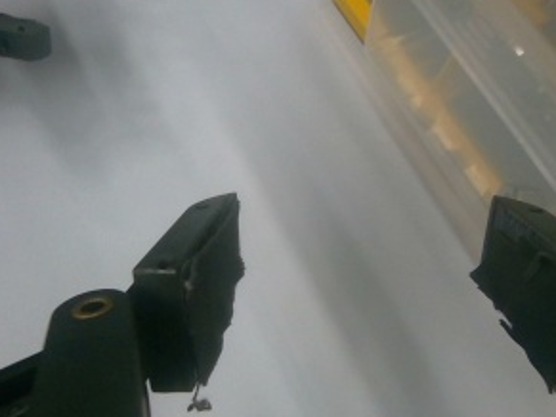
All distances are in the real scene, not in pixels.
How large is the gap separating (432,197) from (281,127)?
0.402 feet

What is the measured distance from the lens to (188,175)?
11.81 inches

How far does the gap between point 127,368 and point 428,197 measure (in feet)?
0.879

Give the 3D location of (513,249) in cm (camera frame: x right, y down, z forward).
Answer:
(5.0, 0.9, 8.3)

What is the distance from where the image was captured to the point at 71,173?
11.88 inches

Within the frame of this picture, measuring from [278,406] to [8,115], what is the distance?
275mm

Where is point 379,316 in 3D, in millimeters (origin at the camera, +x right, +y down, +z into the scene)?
(66, 70, 266)

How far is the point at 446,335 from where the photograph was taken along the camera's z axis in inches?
10.27

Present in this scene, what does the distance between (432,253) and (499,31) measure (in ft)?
0.474

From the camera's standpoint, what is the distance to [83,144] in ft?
1.013

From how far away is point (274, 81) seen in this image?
324mm

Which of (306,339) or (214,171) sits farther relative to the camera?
(214,171)

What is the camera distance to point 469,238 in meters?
0.281

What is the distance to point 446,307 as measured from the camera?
26.7 cm

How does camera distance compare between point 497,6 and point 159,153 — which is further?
point 159,153

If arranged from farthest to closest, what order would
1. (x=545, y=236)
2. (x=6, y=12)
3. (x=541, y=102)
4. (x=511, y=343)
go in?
(x=6, y=12), (x=511, y=343), (x=541, y=102), (x=545, y=236)

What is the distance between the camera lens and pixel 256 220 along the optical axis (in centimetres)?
28.8

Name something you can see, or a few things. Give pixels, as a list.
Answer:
- clear drawer [535,96]
